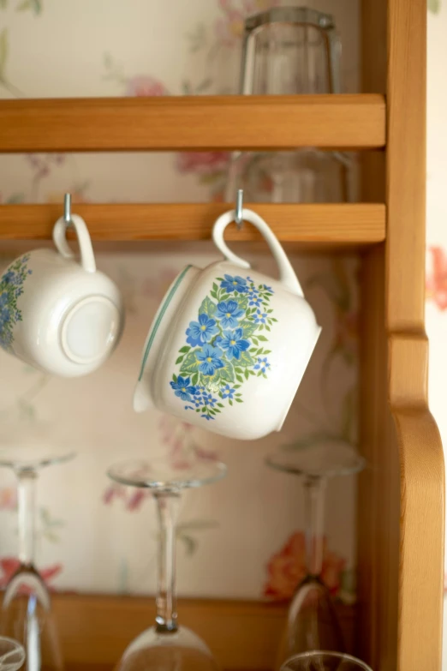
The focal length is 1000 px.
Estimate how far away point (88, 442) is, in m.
0.643
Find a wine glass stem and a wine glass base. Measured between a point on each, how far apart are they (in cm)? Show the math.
Wine glass stem: pixel (166, 560), depth: about 56.7 cm
Wine glass base: pixel (167, 474), depth: about 58.8 cm
Difference in the image plane: about 4.6 cm
Depth difference = 58.8 - 56.7 = 2.1 cm
Total distance = sqrt(difference in the image plane^2 + depth difference^2) = sqrt(4.6^2 + 2.1^2) = 5.1 cm
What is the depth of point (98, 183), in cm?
63.6
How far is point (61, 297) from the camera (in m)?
0.513
